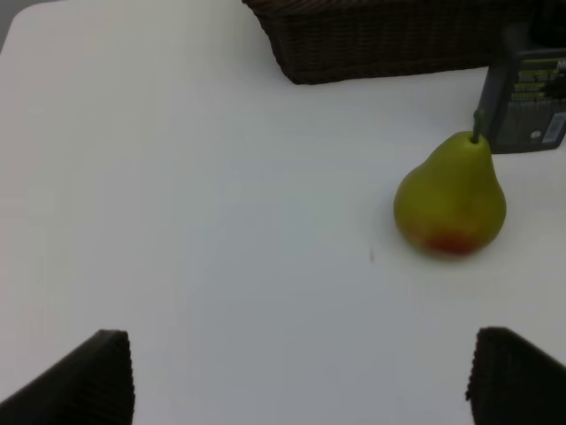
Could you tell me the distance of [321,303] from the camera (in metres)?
0.350

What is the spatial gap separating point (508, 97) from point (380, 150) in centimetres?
10.0

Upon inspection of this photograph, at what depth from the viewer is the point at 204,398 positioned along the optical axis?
316 mm

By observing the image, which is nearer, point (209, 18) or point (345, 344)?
point (345, 344)

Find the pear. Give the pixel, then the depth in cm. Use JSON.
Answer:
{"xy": [450, 199], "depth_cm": 32.8}

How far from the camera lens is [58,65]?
0.515 metres

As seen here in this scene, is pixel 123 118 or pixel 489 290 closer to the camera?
pixel 489 290

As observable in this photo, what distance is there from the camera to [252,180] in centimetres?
41.6

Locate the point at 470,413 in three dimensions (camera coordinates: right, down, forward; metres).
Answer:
(0.106, 0.115, 0.306)

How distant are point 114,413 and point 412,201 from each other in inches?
10.79

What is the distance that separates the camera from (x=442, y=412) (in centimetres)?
30.8

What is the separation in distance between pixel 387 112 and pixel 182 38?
22.1 cm

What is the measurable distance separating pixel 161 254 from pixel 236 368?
10.0 cm

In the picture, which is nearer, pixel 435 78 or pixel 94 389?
pixel 94 389

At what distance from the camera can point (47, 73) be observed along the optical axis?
50.8 cm

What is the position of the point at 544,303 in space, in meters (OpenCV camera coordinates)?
(0.167, 0.060, 0.346)

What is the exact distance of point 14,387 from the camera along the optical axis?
32.4 centimetres

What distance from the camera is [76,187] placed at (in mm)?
417
